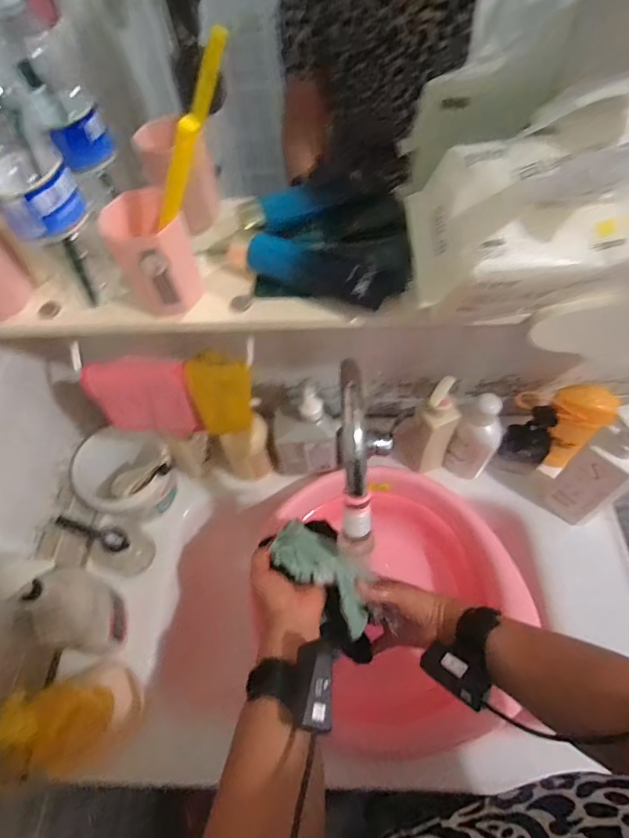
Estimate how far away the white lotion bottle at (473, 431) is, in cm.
68.5
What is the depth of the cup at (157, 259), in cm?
42.9
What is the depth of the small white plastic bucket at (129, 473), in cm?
70.0
